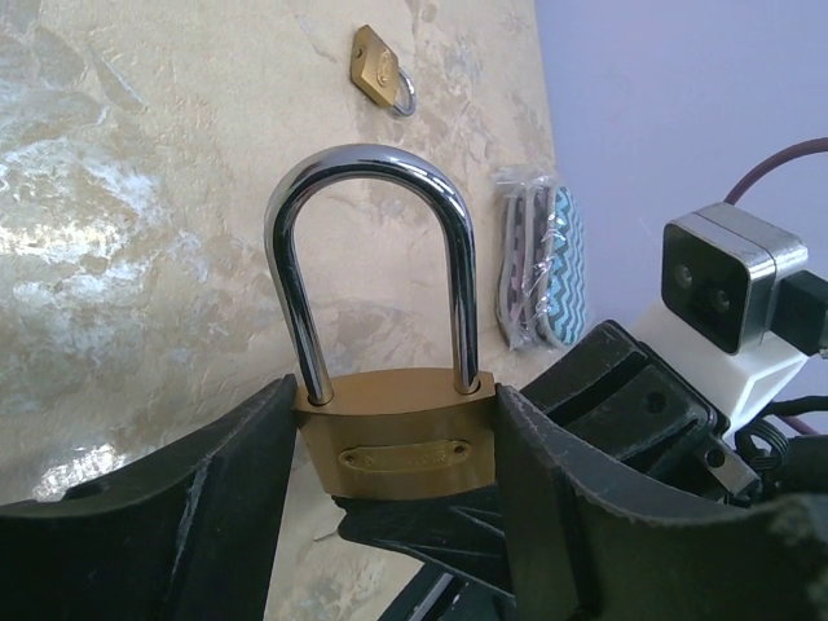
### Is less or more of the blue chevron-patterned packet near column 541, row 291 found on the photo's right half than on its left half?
more

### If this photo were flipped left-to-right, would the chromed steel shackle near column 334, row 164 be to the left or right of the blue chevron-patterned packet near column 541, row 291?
right

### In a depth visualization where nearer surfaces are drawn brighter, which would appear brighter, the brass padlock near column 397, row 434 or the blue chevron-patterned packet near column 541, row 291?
the brass padlock

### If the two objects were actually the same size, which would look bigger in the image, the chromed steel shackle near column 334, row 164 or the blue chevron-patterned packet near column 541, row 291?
the chromed steel shackle

